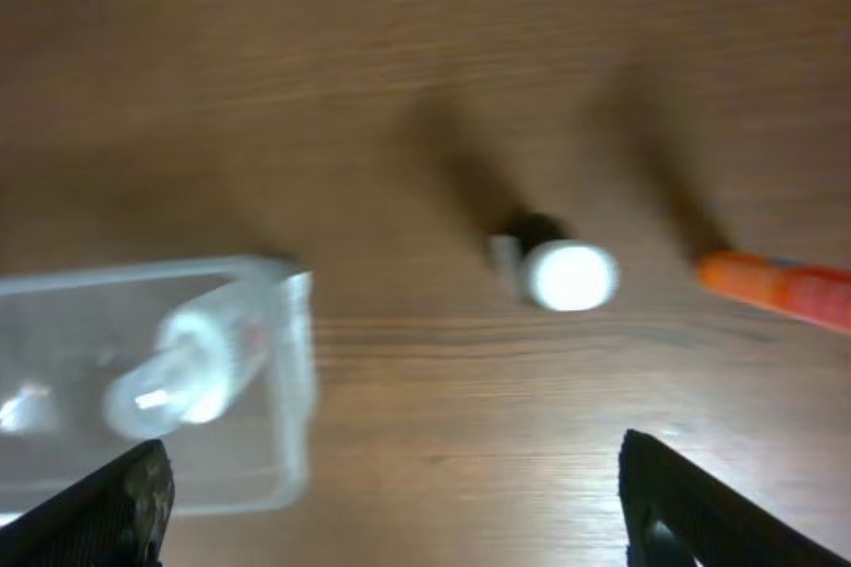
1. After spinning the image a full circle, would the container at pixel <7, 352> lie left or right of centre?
left
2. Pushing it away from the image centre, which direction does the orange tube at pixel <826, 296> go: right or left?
right
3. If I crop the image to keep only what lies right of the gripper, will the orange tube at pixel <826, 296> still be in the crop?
yes
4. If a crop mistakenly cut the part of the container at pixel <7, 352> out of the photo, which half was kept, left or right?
right
